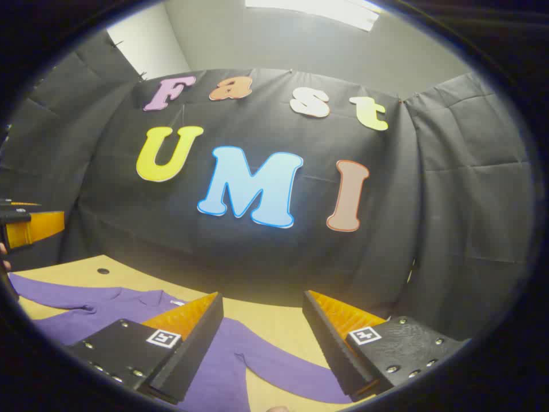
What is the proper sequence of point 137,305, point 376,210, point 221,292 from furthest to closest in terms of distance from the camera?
point 376,210
point 221,292
point 137,305

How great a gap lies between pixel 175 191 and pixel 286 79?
2.812ft

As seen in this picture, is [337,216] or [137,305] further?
[337,216]

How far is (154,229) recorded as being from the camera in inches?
23.79

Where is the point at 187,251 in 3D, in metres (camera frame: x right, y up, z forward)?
(-0.317, -0.189, 0.601)

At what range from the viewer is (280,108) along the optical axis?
2.345 ft

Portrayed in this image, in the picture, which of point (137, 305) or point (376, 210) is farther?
point (376, 210)

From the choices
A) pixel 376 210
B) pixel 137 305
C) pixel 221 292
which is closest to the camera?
pixel 137 305

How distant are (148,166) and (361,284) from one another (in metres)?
1.058

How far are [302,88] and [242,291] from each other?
3.532 ft

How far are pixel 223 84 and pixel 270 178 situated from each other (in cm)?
71.1

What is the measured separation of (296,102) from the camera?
2.378 ft

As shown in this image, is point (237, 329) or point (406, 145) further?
point (406, 145)

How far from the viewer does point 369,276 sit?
621mm

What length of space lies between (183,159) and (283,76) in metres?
0.746

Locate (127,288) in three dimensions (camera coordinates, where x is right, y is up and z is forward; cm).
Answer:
(-47.7, -30.6, 39.3)

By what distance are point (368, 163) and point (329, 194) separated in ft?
0.821

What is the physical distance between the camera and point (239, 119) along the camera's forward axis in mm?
700

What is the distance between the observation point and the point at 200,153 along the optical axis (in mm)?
665

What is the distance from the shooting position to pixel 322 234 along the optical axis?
64.2 cm

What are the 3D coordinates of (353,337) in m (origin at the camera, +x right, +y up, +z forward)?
(0.040, -0.070, 0.059)

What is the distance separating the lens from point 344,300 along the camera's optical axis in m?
0.623

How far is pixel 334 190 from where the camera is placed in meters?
0.658
